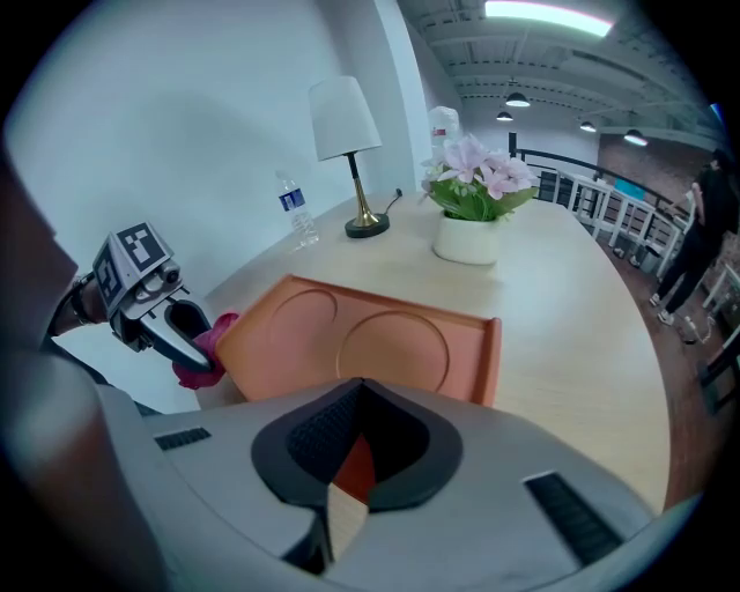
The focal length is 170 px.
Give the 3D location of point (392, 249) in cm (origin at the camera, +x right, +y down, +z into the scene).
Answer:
(6.2, -10.2, 38.4)

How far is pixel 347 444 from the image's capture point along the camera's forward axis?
82 millimetres

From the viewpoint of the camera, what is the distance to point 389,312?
15.4 centimetres

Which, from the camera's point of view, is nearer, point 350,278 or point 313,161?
point 350,278

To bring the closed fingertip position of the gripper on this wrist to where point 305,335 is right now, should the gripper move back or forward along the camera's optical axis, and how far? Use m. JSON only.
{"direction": "forward", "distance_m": 0.048}

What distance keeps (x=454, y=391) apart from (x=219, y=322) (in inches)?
9.88

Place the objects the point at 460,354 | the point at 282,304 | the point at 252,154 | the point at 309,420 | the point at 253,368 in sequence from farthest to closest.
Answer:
1. the point at 252,154
2. the point at 282,304
3. the point at 253,368
4. the point at 460,354
5. the point at 309,420

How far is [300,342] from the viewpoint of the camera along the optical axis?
150mm

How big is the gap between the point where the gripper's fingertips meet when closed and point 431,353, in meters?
0.057

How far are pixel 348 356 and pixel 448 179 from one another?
10.43 inches

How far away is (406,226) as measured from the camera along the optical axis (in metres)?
0.462

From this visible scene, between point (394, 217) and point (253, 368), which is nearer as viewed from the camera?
point (253, 368)

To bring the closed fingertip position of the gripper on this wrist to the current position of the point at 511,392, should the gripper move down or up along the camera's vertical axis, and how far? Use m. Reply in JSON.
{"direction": "down", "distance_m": 0.046}

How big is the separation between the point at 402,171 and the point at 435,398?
4.138 feet

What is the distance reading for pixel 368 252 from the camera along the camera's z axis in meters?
0.396

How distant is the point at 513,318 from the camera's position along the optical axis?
19.1cm

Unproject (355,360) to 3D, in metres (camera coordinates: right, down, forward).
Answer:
(-0.008, 0.052, 0.135)

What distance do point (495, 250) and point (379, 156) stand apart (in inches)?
43.46

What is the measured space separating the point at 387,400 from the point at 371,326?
0.242ft

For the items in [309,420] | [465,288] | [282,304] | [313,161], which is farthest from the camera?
[313,161]

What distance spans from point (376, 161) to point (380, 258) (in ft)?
3.406

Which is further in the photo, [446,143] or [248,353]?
[446,143]

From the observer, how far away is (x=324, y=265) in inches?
15.70

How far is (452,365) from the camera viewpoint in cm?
10.5

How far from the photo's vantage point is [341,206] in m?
0.802

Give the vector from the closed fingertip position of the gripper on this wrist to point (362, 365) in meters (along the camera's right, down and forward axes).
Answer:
(0.005, 0.003, 0.025)

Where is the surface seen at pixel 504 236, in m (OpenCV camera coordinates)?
(0.324, -0.135, 0.333)
